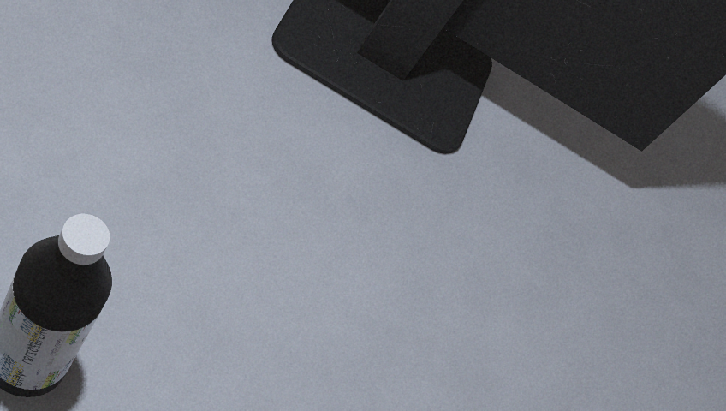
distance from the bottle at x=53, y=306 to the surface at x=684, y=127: 85.1 cm
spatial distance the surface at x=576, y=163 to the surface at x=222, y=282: 45.0 cm
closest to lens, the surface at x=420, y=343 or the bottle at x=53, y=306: the bottle at x=53, y=306
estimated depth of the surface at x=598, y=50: 112.4 cm
